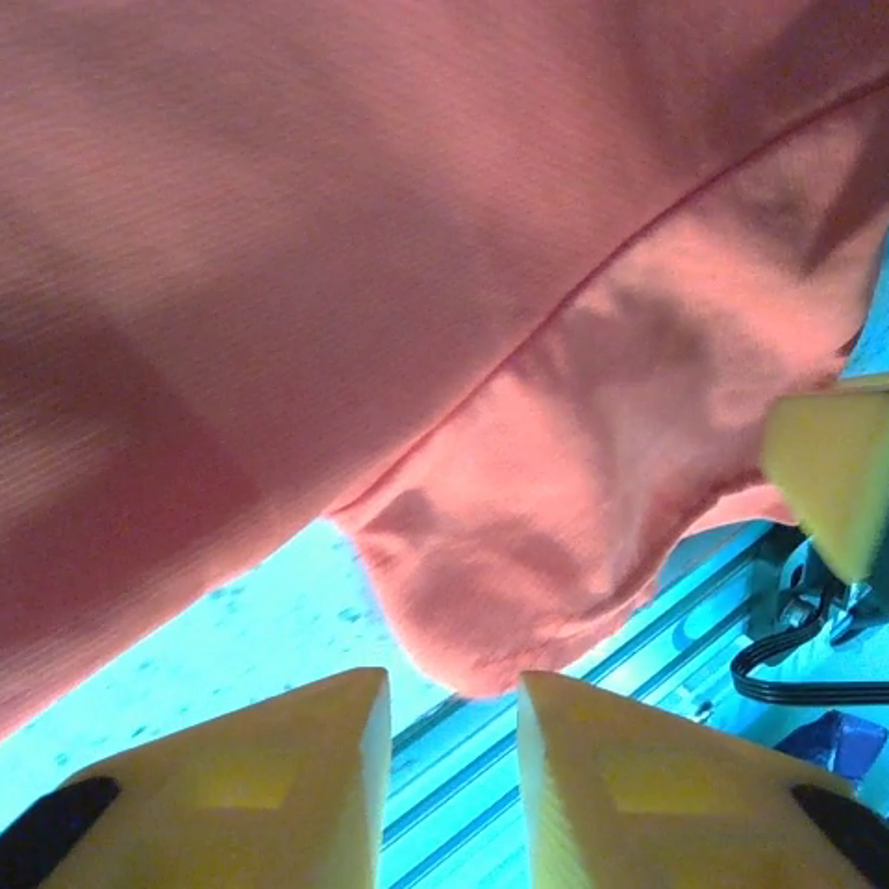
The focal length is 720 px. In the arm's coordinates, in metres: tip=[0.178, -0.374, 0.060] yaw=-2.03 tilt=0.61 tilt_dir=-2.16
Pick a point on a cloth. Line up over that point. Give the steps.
Cloth: at (465, 278)
Going straight down, the gripper lands at: (297, 521)
Error right in the image: about 0.030 m
Error up in the image: about 0.041 m
Image right, in the arm's axes = (cos(yaw), sin(yaw)) = (cos(-2.03), sin(-2.03)) = (-0.443, -0.896)
Image up, in the arm's axes = (-sin(yaw), cos(yaw)) = (0.896, -0.443)
Move = error right * image right + error up * image up = 0.030 * (-0.443, -0.896) + 0.041 * (0.896, -0.443) = (0.023, -0.045) m
Target = tip + move = (0.178, -0.374) + (0.023, -0.045) = (0.201, -0.419) m
Length of the move = sqrt(0.023^2 + (-0.045)^2) = 0.051 m
Already lined up (within 0.02 m)? 0.051 >= 0.02, so no
